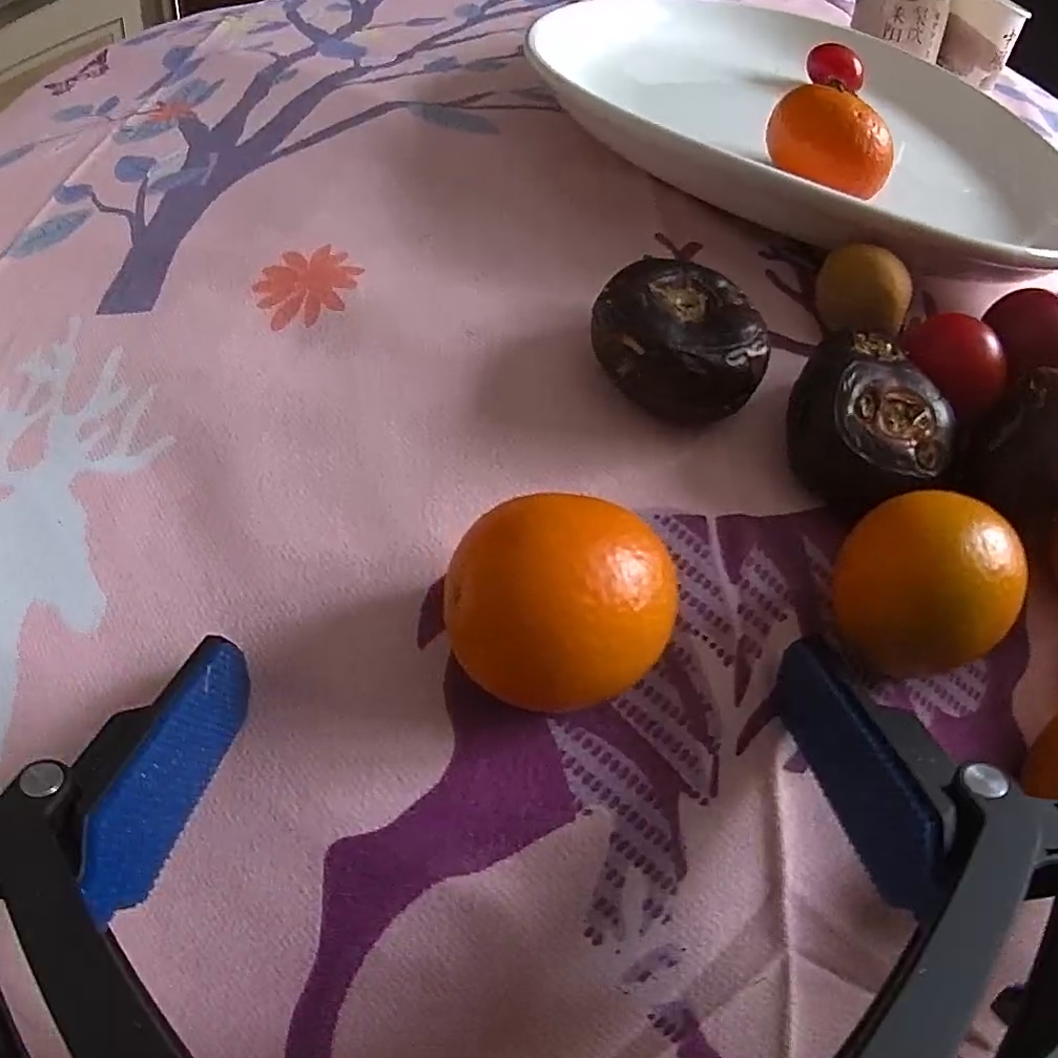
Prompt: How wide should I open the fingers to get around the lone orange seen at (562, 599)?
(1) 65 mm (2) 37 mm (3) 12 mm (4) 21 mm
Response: 2

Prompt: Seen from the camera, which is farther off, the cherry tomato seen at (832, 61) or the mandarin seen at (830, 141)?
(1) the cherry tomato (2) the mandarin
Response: 1

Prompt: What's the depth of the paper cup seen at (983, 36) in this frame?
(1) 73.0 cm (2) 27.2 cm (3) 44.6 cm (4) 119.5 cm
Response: 2

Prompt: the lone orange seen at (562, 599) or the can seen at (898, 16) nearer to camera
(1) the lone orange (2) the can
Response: 1

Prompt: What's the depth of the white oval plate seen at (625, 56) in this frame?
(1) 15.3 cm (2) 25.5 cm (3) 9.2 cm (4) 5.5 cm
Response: 2

